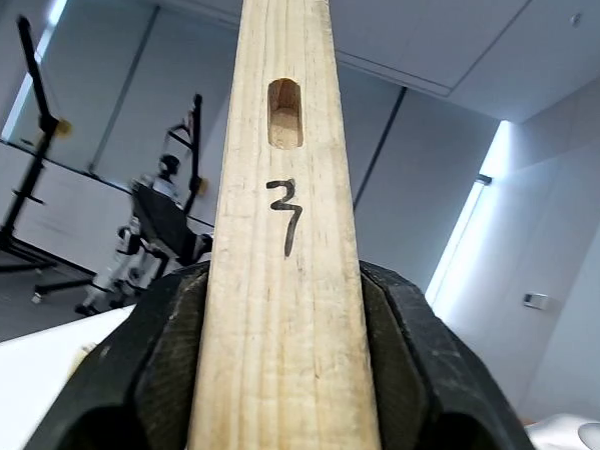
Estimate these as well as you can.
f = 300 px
[request] In this image, is the small oval mortise @ (284, 111) over 300mm away from the camera? (yes/no)
[reply] no
[request] Depth estimate for the point at (329, 333), please.
[reply] 69mm
[request] what's the real distance the point at (362, 409) to the point at (335, 108)
[reply] 88mm
[request] How far is the point at (240, 191) beyond the point at (220, 445) as seen from the camera?
[reply] 29mm
[request] How far is the point at (335, 108) from me, looking through this camera?
[reply] 104mm
